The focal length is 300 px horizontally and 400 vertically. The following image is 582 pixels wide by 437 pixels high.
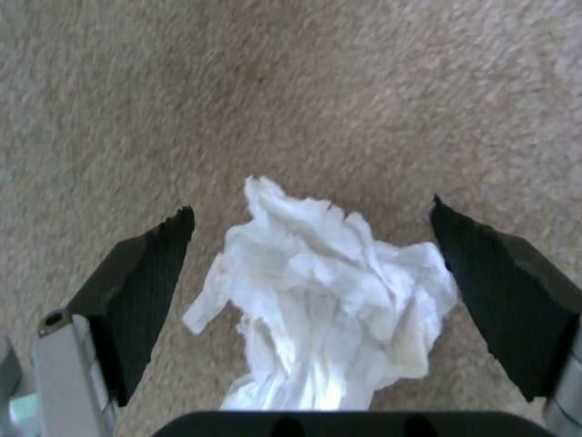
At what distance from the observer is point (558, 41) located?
0.106 m

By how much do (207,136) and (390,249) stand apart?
0.274 ft

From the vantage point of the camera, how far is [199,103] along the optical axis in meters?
0.129

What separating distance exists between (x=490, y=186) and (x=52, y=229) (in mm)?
189

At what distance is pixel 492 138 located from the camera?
10.7cm

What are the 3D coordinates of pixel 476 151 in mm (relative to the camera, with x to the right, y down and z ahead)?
(68, -19, 108)

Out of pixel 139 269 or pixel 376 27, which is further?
pixel 376 27

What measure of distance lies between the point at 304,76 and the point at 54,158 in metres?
0.123

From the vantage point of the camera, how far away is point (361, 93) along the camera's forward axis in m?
0.117

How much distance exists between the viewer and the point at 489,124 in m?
0.108

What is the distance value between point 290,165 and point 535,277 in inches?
3.24

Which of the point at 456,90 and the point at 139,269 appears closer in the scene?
the point at 139,269

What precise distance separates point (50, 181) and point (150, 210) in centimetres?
5.5

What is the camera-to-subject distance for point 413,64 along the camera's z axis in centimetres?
11.4

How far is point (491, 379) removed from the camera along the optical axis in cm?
10.4

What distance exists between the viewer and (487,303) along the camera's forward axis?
0.309 feet

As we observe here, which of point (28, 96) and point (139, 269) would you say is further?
point (28, 96)

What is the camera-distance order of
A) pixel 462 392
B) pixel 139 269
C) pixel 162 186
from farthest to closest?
pixel 162 186
pixel 462 392
pixel 139 269

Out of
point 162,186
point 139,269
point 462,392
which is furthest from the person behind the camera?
point 162,186

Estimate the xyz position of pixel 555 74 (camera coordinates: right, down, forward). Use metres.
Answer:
(0.094, -0.039, 0.105)

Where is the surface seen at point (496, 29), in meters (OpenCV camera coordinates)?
(0.076, -0.053, 0.109)

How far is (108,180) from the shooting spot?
135mm

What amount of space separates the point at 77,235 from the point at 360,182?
129 millimetres
